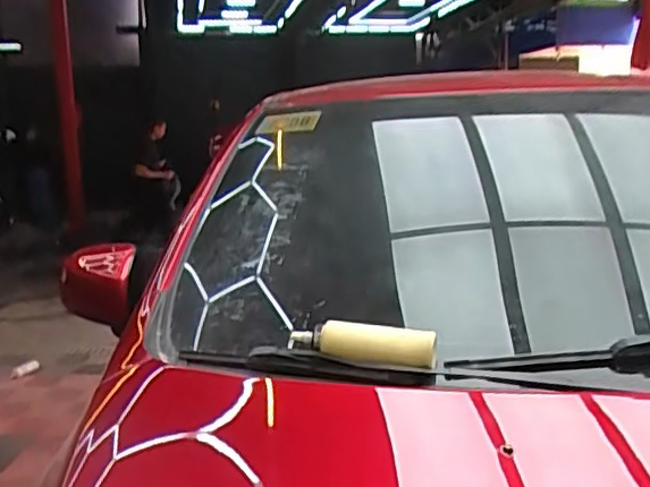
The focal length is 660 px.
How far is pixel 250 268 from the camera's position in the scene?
3.669 ft

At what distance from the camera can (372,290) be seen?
39.94 inches

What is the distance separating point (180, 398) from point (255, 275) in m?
0.567

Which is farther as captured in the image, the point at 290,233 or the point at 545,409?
the point at 545,409

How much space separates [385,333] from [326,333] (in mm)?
81

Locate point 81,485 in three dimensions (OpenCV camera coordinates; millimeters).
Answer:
(-605, 601, 1632)

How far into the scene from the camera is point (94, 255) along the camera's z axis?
1.452 meters

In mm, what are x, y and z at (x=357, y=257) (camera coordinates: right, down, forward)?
(52, 23, 1053)

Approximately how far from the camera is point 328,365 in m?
0.885

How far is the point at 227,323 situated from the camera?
1028 mm

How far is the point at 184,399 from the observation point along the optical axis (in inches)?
60.48

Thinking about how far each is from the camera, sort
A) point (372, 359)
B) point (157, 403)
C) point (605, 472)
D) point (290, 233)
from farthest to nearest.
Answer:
point (157, 403)
point (605, 472)
point (290, 233)
point (372, 359)

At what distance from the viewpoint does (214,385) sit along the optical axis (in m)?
1.509

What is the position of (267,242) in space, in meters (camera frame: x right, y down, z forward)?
(-0.099, -0.001, 1.134)

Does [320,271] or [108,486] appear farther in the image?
[108,486]

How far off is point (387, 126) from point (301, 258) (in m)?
0.792

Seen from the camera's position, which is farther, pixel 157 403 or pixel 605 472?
pixel 157 403

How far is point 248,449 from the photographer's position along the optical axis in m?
1.966

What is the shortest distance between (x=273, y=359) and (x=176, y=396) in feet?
2.368

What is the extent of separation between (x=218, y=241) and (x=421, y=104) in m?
0.782

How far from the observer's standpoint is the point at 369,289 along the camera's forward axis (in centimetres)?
102.1

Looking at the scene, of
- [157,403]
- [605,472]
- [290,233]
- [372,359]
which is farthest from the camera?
[157,403]

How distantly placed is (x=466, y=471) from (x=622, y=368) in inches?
28.69
